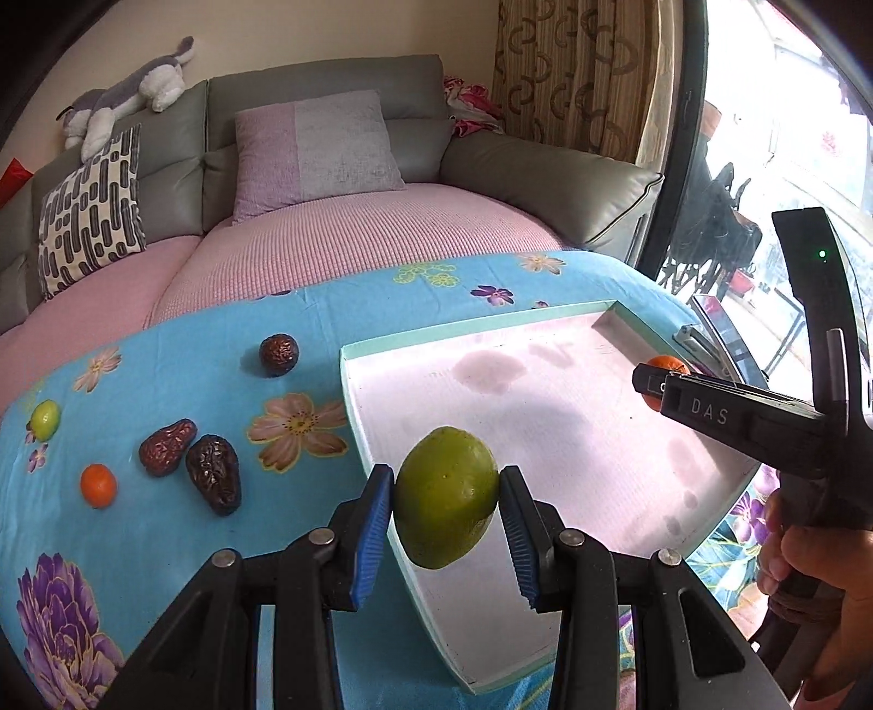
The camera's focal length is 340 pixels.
For a two-finger grasp, how wide is the green fruit located at (447, 486), in cm? Leave out the unit.
3.5

Tell which is farther away: the green fruit located at (447, 486) or the small brown round fruit located at (280, 351).
small brown round fruit

